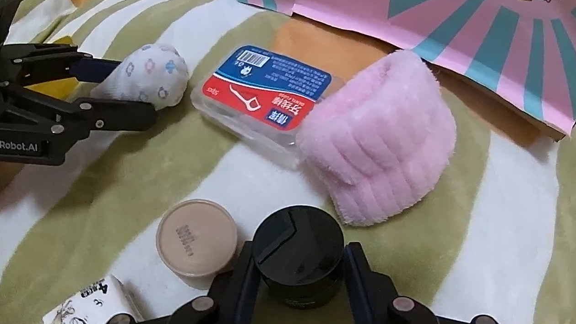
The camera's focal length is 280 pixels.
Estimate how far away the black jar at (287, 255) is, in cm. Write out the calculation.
Real size ≈ 3.3 cm
Endpoints: (251, 253), (342, 260)
Apparent size = √((342 − 251)² + (260 − 253)²) = 91 px
Depth = focal length × real size / apparent size = 280 × 3.3 / 91 = 10.2 cm
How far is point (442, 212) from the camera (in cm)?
12.5
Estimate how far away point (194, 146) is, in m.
0.159
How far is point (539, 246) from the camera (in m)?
0.115
